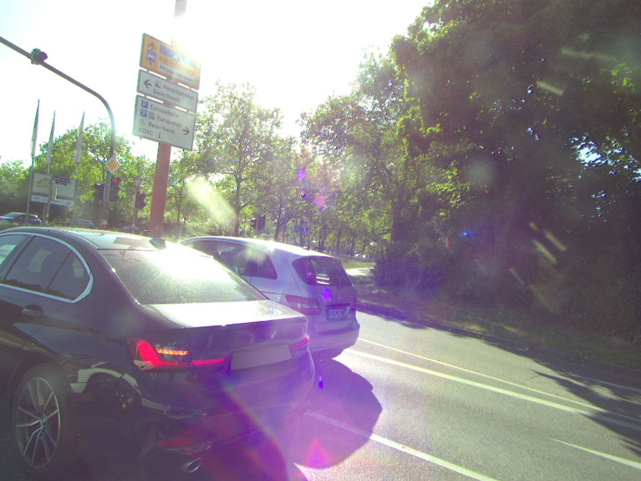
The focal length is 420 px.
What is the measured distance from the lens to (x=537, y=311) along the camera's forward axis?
12.3 meters

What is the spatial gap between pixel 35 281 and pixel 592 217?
661 inches

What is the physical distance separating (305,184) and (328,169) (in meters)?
2.41

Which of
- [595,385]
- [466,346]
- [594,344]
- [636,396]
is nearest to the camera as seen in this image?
[636,396]

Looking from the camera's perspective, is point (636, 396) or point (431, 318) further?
point (431, 318)

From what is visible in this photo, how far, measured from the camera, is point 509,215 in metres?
13.1

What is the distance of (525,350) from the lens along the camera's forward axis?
9.99 metres

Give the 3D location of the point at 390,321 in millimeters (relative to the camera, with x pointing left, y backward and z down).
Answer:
(-1947, -11863, 2171)

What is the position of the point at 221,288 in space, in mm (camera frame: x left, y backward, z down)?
(758, -3220, 356)

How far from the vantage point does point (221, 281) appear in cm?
332

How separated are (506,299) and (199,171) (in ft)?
82.7

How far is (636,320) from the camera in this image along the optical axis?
11.0 metres

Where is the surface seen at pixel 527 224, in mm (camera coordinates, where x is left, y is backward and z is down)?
(-7556, -15866, -564)

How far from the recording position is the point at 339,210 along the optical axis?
1198 inches

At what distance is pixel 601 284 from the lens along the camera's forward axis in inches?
494

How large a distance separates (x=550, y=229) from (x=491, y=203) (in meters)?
4.84

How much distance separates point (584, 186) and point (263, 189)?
22.7m

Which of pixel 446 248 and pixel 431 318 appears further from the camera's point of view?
pixel 446 248

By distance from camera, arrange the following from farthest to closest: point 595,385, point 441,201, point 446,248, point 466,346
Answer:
point 446,248, point 441,201, point 466,346, point 595,385

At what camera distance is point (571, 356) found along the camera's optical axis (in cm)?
938

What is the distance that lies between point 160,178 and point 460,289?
47.5m

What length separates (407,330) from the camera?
1057cm

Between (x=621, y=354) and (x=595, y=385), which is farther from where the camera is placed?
(x=621, y=354)
